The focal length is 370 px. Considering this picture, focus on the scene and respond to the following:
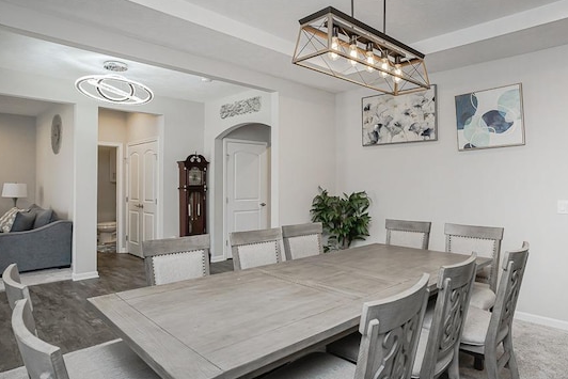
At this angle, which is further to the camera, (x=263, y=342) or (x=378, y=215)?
(x=378, y=215)

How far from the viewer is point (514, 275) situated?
1900 millimetres

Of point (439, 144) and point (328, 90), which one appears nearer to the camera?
point (439, 144)

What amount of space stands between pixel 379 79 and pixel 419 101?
1.76 feet

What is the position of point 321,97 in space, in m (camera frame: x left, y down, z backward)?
(-0.49, -1.19, -4.88)

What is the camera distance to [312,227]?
10.6 feet

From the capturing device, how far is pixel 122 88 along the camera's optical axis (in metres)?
5.03

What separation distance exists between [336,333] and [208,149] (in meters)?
5.23

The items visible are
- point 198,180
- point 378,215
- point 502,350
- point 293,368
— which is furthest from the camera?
point 198,180

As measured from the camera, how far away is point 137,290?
186cm

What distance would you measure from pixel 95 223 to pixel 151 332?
4.43 metres

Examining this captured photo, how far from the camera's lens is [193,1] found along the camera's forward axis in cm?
285

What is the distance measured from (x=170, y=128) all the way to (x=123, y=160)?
1716 mm

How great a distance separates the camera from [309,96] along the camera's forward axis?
4710 mm

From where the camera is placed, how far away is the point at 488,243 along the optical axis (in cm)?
292

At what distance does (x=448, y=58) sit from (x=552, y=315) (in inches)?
103

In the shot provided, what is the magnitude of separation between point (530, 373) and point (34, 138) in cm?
888

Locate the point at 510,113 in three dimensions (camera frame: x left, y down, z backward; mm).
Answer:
(-2171, -722, -3575)

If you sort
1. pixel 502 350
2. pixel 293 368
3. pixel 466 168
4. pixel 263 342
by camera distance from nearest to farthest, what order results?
pixel 263 342 < pixel 293 368 < pixel 502 350 < pixel 466 168

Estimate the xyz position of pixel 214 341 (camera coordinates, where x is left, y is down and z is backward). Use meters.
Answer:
(0.24, 0.53, -1.26)

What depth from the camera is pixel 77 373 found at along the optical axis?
1489mm

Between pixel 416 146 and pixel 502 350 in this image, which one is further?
pixel 416 146

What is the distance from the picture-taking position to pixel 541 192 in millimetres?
3443
